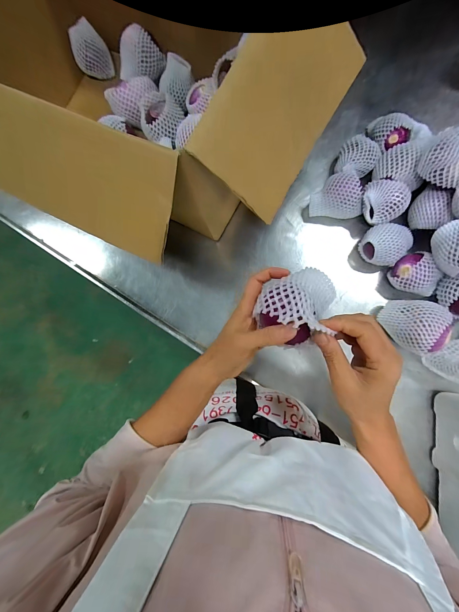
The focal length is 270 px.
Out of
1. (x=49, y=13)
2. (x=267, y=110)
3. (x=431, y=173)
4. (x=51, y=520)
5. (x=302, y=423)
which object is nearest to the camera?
(x=51, y=520)

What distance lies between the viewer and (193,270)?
0.573m

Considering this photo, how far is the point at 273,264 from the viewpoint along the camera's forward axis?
0.554 metres

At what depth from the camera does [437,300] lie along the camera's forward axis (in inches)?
18.94

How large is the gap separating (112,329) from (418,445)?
54.41 inches

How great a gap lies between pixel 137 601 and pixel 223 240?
0.546 m

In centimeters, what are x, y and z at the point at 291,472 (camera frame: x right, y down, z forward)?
(5.5, 14.9, 23.9)

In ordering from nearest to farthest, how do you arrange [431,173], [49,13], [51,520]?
[51,520] → [431,173] → [49,13]

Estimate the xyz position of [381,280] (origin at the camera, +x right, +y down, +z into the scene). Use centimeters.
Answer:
(30.1, -5.0, 52.9)

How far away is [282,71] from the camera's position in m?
0.344

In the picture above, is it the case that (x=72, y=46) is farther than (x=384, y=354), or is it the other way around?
(x=72, y=46)

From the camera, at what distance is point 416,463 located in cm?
48.6

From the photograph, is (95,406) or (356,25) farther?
(95,406)

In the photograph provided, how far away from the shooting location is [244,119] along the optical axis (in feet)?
1.109

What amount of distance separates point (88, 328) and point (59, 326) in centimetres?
25.2

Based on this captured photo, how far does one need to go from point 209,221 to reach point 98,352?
124.5cm

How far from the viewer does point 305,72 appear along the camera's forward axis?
1.163 feet

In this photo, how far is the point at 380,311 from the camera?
48.8cm

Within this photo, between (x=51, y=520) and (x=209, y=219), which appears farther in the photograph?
(x=209, y=219)

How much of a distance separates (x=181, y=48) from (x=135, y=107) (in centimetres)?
14.1

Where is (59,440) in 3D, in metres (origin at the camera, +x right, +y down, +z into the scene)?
(-0.933, 0.740, 1.469)

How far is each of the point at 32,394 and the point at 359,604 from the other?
6.396 ft

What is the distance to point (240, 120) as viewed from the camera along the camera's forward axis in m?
0.336
